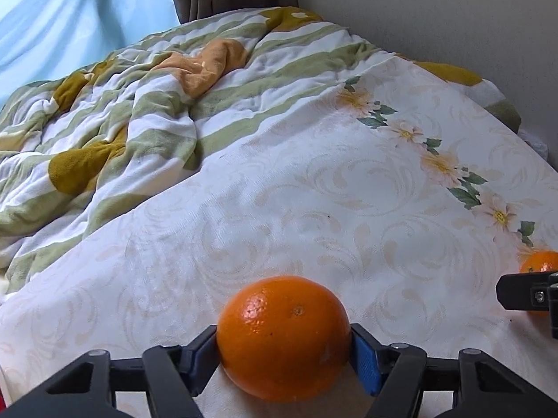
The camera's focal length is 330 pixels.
Do you know how wide the large orange @ column 283, row 332 is (mm)? Just the number.
Answer:
52
Looking at this photo, what's the depth of the large orange @ column 283, row 332 (mm)? Just the number.
Answer:
116
